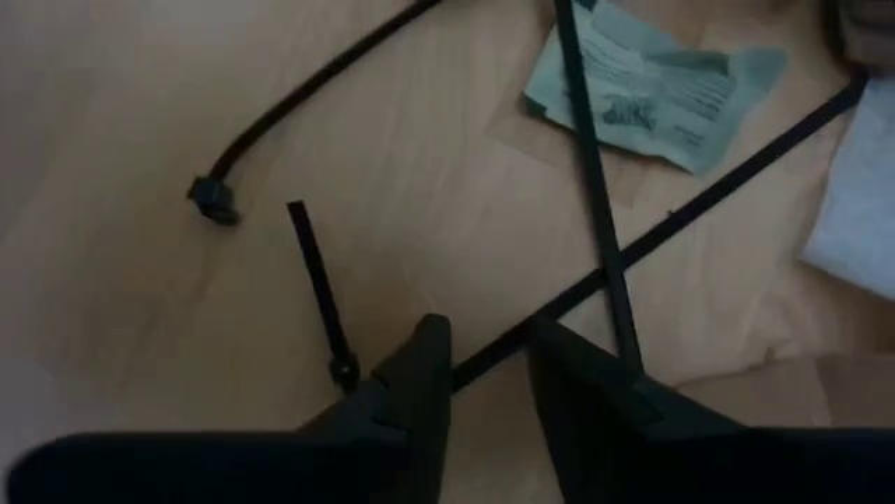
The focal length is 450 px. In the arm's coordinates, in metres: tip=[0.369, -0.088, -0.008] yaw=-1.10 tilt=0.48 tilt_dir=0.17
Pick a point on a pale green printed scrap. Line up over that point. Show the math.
Pale green printed scrap: at (650, 91)
Going straight down, the gripper lands at: (492, 334)
Offset right in the image ≈ 0.039 m
Offset up in the image ≈ 0.060 m
Image right, in the arm's axes = (cos(yaw), sin(yaw)) = (cos(-1.10), sin(-1.10)) = (0.454, -0.891)
Image up, in the arm's axes = (-sin(yaw), cos(yaw)) = (0.891, 0.454)
Move = offset right * image right + offset up * image up = 0.039 * (0.454, -0.891) + 0.060 * (0.891, 0.454) = (0.071, -0.008) m
Goal = tip + move = (0.369, -0.088) + (0.071, -0.008) = (0.440, -0.096) m
Distance to move = sqrt(0.071^2 + (-0.008)^2) = 0.071 m
Already lined up (within 0.02 m)? 0.071 >= 0.02, so no
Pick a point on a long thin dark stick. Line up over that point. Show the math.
Long thin dark stick: at (671, 223)
Going straight down, the gripper lands at: (492, 334)
Offset right in the image ≈ 0.044 m
Offset up in the image ≈ 0.027 m
Image right, in the arm's axes = (cos(yaw), sin(yaw)) = (cos(-1.10), sin(-1.10)) = (0.454, -0.891)
Image up, in the arm's axes = (-sin(yaw), cos(yaw)) = (0.891, 0.454)
Move = offset right * image right + offset up * image up = 0.044 * (0.454, -0.891) + 0.027 * (0.891, 0.454) = (0.044, -0.027) m
Goal = tip + move = (0.369, -0.088) + (0.044, -0.027) = (0.413, -0.115) m
Distance to move = sqrt(0.044^2 + (-0.027)^2) = 0.052 m
Already lined up (within 0.02 m)? 0.052 >= 0.02, so no
